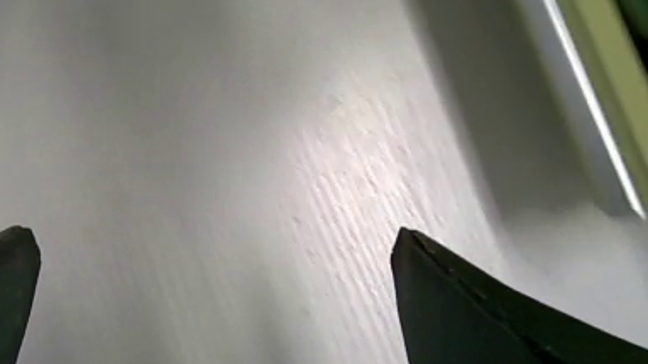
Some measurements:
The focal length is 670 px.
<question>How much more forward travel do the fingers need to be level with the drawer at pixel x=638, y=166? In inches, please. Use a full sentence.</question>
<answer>Along the tool axis, the drawer at pixel x=638, y=166 sits beyond the tool tip by 1.7 inches.</answer>
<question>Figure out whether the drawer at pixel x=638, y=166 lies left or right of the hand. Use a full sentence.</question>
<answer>The drawer at pixel x=638, y=166 lies to the gripper's right.</answer>
